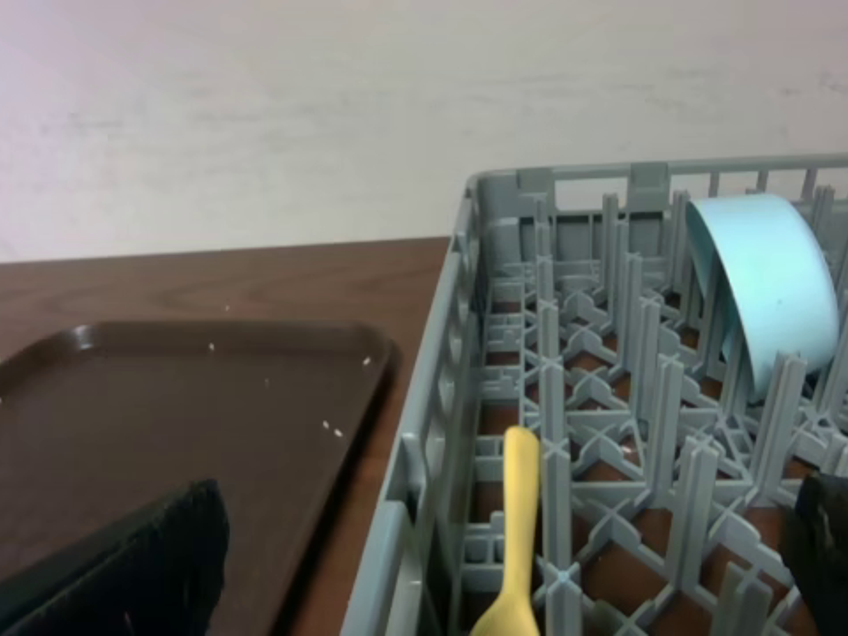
Are my finger tips less than 10 centimeters off from the yellow spoon? Return JSON. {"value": false}
